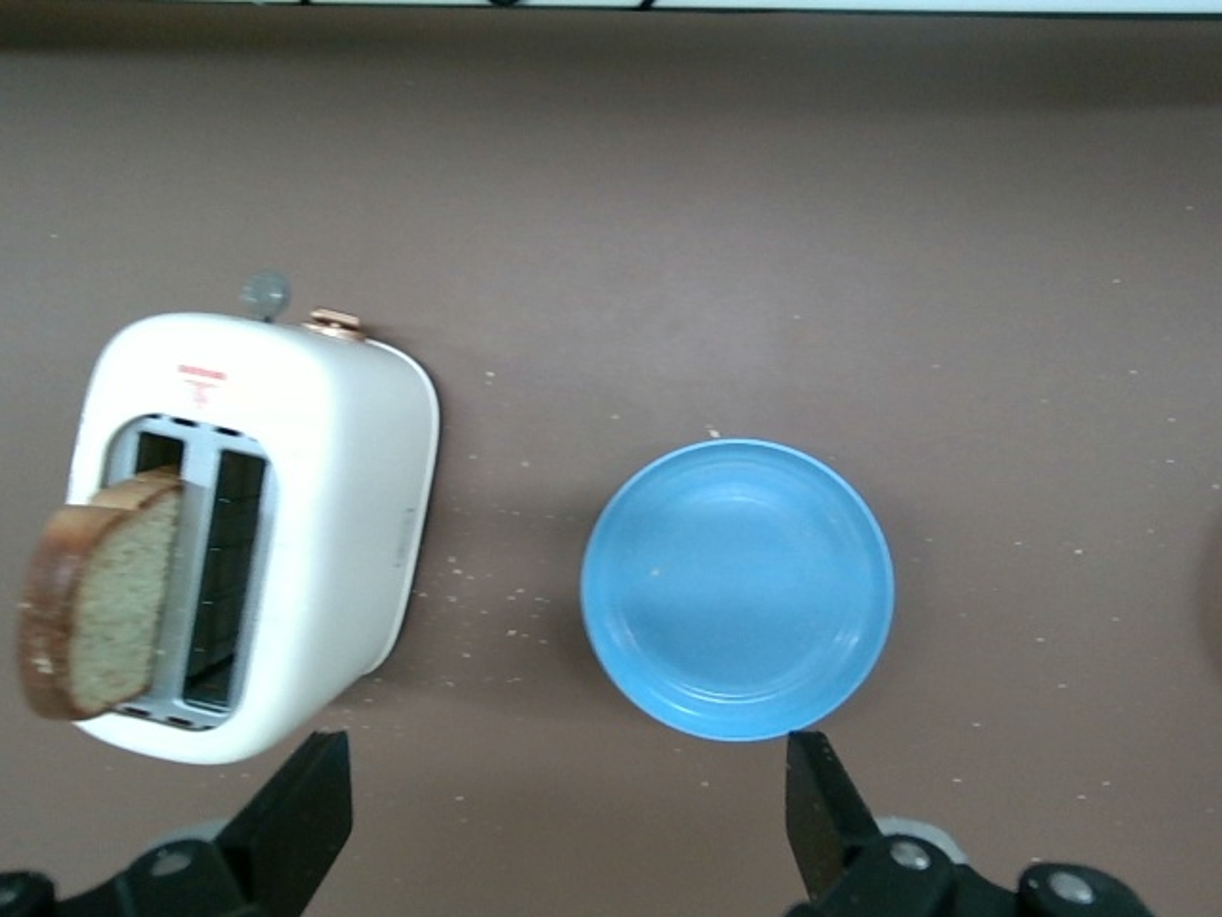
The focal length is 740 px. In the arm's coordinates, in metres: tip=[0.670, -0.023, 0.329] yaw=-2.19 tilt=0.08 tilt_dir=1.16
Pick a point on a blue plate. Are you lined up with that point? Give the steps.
Blue plate: at (739, 581)
Going straight down, the gripper lands at: (640, 510)
Error right in the image ≈ 0.065 m
Error up in the image ≈ -0.050 m
Image right, in the arm's axes = (cos(yaw), sin(yaw)) = (cos(-2.19), sin(-2.19)) = (-0.580, -0.814)
Image up, in the arm's axes = (-sin(yaw), cos(yaw)) = (0.814, -0.580)
Move = error right × image right + error up × image up = 0.065 × (-0.580, -0.814) + (-0.050) × (0.814, -0.580) = (-0.078, -0.024) m
Target = tip + move = (0.670, -0.023) + (-0.078, -0.024) = (0.592, -0.047) m
Distance to move = √((-0.078)² + (-0.024)²) = 0.082 m
Lined up (within 0.02 m)? 0.082 ≥ 0.02, so no
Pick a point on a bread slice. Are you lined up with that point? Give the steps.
Bread slice: at (100, 568)
Going straight down, the gripper lands at: (640, 510)
Error right in the image ≈ -0.217 m
Error up in the image ≈ 0.008 m, after correcting for the viewing angle (in raw pixels, the point is below the landing spot)
Image right, in the arm's axes = (cos(yaw), sin(yaw)) = (cos(-2.19), sin(-2.19)) = (-0.580, -0.814)
Image up, in the arm's axes = (-sin(yaw), cos(yaw)) = (0.814, -0.580)
Move = error right × image right + error up × image up = -0.217 × (-0.580, -0.814) + 0.008 × (0.814, -0.580) = (0.132, 0.172) m
Target = tip + move = (0.670, -0.023) + (0.132, 0.172) = (0.802, 0.149) m
Distance to move = √(0.132² + 0.172²) = 0.217 m
Lined up (within 0.02 m)? 0.217 ≥ 0.02, so no
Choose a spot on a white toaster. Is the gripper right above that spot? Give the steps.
White toaster: at (298, 430)
Going straight down, the gripper lands at: (640, 510)
Error right in the image ≈ -0.152 m
Error up in the image ≈ 0.063 m
Image right, in the arm's axes = (cos(yaw), sin(yaw)) = (cos(-2.19), sin(-2.19)) = (-0.580, -0.814)
Image up, in the arm's axes = (-sin(yaw), cos(yaw)) = (0.814, -0.580)
Move = error right × image right + error up × image up = -0.152 × (-0.580, -0.814) + 0.063 × (0.814, -0.580) = (0.139, 0.087) m
Target = tip + move = (0.670, -0.023) + (0.139, 0.087) = (0.809, 0.064) m
Distance to move = √(0.139² + 0.087²) = 0.164 m
Lined up (within 0.02 m)? 0.164 ≥ 0.02, so no
